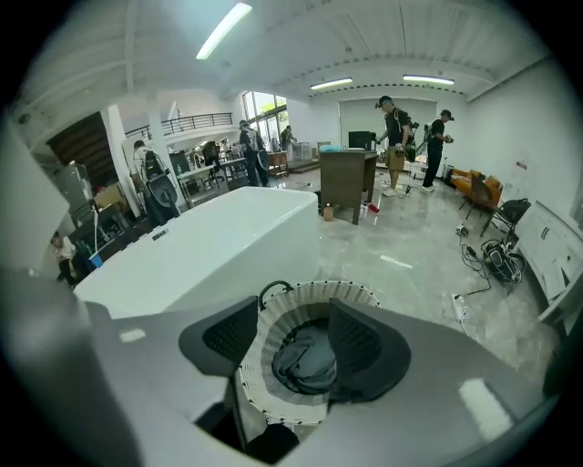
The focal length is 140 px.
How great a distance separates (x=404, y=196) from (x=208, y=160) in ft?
14.441

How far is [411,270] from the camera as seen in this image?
2.978 ft

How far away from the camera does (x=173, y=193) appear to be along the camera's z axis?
60.73 inches

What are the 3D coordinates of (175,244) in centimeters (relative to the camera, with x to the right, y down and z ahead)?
(-60.1, 6.6, 56.7)

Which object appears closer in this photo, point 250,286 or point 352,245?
point 250,286

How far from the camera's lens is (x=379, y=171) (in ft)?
12.462

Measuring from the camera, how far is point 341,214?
5.807 feet

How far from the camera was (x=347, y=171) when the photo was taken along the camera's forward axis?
1225mm

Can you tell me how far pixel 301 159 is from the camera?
528.8cm

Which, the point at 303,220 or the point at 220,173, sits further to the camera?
the point at 220,173

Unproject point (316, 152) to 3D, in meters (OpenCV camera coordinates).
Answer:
(0.924, -3.298, 5.252)

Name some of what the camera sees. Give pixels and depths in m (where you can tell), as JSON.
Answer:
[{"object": "basket", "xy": [263, 382]}, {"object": "dark cabinet", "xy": [347, 183], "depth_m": 1.294}, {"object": "bathtub", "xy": [209, 242]}, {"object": "cloth", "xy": [305, 359]}]

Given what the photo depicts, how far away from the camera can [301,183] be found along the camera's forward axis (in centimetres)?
311.9

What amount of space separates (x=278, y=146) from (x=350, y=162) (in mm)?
3044

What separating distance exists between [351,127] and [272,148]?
311.5cm

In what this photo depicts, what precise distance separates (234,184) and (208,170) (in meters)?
0.811

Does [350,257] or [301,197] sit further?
[350,257]

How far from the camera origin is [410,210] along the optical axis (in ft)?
5.514
